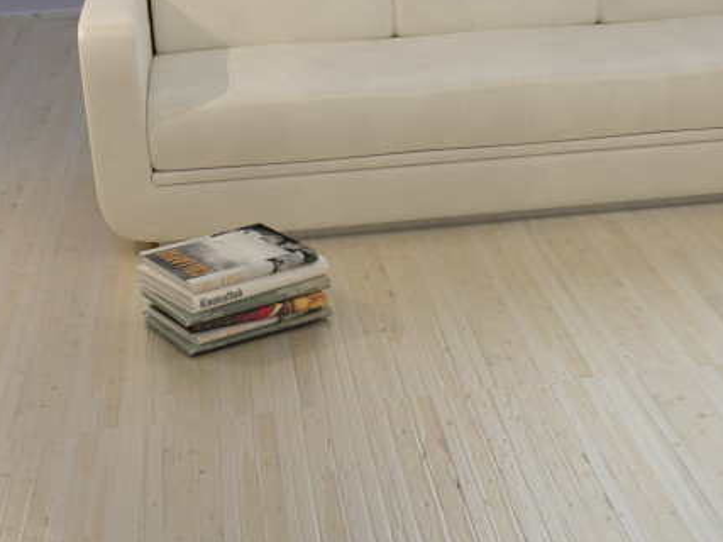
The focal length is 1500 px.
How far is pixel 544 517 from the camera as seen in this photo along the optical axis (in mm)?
2388

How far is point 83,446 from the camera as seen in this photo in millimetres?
2739

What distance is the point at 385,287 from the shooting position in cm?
339

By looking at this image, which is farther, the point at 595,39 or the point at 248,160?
the point at 595,39

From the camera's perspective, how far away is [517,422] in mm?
2709

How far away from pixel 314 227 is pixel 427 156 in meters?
0.33

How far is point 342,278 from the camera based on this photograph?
3.45m

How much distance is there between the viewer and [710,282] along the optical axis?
3.29 meters

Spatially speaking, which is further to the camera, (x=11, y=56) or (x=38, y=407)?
(x=11, y=56)

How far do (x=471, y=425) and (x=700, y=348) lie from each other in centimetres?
56

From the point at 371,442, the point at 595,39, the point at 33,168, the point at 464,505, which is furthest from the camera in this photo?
the point at 33,168

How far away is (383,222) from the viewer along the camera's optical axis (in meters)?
3.71

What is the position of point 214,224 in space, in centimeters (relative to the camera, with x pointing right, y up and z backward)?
(-35, 11, -366)

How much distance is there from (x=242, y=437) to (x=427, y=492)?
40 centimetres

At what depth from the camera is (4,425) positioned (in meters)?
2.84

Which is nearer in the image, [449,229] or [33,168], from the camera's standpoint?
[449,229]

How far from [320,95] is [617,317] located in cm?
93

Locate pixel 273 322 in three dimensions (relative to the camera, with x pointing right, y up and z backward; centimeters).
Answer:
(-18, -11, -315)

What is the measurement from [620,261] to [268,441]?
1.11 metres

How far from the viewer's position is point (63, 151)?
4593 millimetres

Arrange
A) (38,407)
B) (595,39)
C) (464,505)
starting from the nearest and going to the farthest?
(464,505), (38,407), (595,39)

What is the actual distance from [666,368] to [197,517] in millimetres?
975

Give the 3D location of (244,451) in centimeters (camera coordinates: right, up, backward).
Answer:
(-20, -32, -268)
